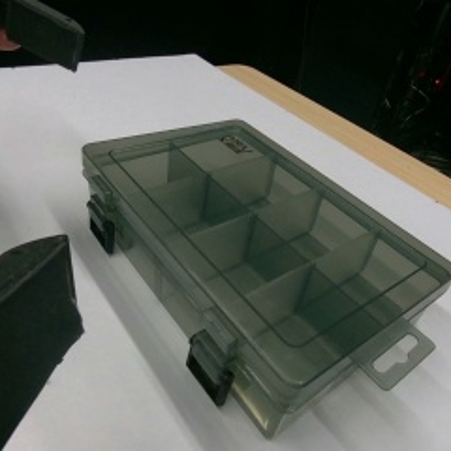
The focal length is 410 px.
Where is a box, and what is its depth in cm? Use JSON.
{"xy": [295, 284], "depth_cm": 21.7}
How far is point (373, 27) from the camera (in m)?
1.434
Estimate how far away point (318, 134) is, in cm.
44.4
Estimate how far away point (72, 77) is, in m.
0.462
